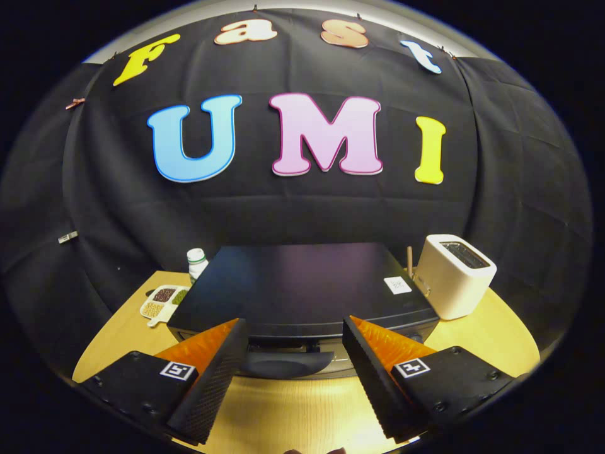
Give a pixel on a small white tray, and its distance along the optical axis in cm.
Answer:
(163, 301), 39.0 cm

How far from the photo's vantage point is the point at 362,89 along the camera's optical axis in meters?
0.509

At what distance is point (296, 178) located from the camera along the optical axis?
0.589m

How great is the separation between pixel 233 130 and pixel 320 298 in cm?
55.0

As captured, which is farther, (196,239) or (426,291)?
(196,239)

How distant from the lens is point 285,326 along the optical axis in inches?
7.70

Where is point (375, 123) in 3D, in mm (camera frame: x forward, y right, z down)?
(555, 236, -380)

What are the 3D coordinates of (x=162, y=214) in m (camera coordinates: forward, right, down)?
(0.557, -0.452, -0.053)

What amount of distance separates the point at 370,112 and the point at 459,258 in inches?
21.59

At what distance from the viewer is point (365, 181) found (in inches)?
24.30

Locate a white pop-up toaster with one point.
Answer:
(454, 275)

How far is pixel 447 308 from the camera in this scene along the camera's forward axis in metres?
0.351

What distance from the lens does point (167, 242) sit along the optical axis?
58.9 cm

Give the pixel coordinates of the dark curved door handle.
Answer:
[285,363]

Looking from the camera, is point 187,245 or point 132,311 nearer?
point 132,311

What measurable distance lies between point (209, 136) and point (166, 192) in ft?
0.776

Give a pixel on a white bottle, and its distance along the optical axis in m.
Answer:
(196, 261), 0.349 m

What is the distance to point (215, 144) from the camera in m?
0.518

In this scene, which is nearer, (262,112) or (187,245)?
(262,112)

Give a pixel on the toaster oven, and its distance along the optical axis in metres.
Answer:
(299, 284), 0.273 metres

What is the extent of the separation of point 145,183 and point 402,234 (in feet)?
2.994

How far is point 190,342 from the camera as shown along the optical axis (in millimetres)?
91
